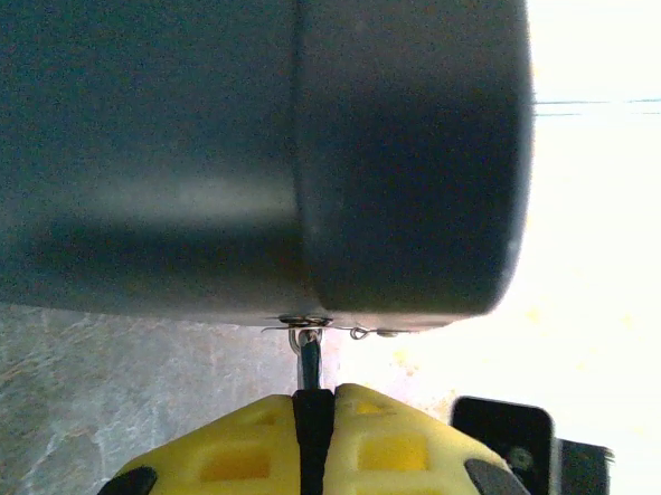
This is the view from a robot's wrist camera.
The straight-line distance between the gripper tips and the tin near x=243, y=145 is 65 mm.
